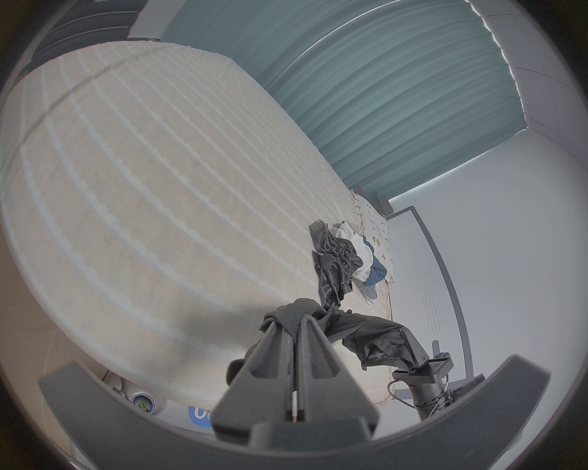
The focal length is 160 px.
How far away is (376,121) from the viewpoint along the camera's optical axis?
115.8cm

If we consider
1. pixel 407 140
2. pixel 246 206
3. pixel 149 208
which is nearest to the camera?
pixel 149 208

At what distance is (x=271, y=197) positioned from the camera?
46.0 cm

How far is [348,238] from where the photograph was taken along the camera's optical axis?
1.904 ft

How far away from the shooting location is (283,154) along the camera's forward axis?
0.649 meters

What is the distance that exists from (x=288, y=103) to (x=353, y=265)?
4.999ft

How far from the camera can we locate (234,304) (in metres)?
0.258

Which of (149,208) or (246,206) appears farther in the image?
(246,206)

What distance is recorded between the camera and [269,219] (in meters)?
0.416

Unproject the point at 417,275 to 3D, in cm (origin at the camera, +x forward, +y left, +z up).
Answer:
(90.2, -85.5, -27.9)

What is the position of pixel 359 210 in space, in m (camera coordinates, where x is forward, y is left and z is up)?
(1.194, -0.521, 0.187)

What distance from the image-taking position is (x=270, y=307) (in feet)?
1.024

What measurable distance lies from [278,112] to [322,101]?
0.591 metres

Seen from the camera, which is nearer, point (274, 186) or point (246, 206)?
point (246, 206)

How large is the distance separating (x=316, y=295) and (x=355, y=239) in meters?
0.267

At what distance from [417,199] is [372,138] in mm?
757

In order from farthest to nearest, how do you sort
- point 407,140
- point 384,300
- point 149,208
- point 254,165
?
point 407,140
point 384,300
point 254,165
point 149,208

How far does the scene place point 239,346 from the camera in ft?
0.750

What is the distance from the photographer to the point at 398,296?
0.915 m

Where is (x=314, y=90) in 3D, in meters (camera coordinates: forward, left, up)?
(1.102, -0.189, 1.278)

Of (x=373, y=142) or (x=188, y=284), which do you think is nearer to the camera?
(x=188, y=284)

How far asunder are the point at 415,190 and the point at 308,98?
4.700ft

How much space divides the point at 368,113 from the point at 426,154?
0.733 m
